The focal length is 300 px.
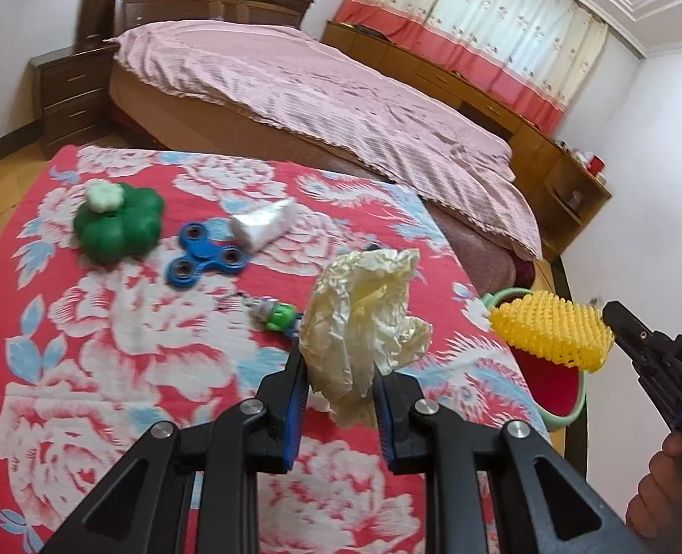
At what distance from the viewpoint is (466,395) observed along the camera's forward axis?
25.0 centimetres

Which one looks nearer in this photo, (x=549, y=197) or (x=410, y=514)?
(x=410, y=514)

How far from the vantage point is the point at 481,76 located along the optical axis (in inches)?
92.57

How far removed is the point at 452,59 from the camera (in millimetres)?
2383

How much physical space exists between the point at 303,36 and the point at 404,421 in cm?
267.5

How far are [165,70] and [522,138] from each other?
2.826 metres

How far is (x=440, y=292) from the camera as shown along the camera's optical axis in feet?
1.102

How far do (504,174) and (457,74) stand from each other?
6.924 feet

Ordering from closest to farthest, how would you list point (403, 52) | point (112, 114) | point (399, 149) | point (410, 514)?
1. point (410, 514)
2. point (399, 149)
3. point (112, 114)
4. point (403, 52)

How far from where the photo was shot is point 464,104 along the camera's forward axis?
7.887 feet

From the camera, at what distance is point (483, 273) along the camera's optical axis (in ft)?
2.386

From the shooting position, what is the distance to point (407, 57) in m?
2.375

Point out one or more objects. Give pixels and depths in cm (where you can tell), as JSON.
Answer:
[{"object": "knobbly yellow foam net", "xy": [552, 331]}, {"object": "crumpled cream paper wad", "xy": [365, 321], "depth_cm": 9.6}, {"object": "floral red bench", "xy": [101, 390], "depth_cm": 14.3}]

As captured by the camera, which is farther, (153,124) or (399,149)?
(153,124)

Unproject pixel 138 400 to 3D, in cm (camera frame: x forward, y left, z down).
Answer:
(15.3, 13.1, 8.1)

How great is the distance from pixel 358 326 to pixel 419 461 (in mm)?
46

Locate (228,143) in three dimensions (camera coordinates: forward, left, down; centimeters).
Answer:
(83.2, 35.1, -41.5)

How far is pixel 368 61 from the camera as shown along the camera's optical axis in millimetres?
2527
